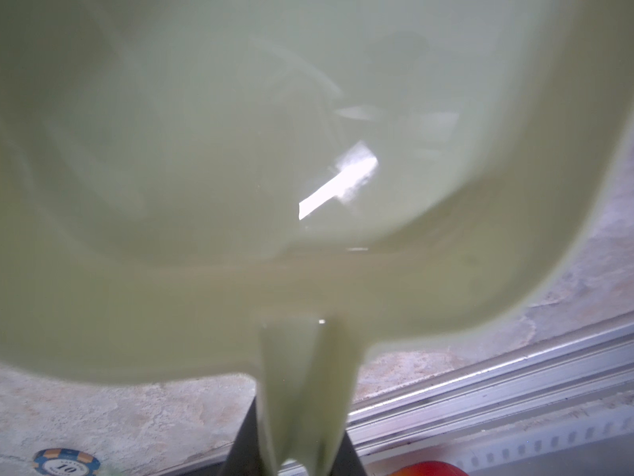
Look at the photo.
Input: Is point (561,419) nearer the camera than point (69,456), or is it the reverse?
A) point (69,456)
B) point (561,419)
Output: A
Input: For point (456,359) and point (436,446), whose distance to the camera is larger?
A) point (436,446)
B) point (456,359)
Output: A
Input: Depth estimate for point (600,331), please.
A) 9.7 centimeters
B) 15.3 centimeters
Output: B
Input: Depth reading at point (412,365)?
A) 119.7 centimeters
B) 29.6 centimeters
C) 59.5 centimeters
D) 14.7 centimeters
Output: D
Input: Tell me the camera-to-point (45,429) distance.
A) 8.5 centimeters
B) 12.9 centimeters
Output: B
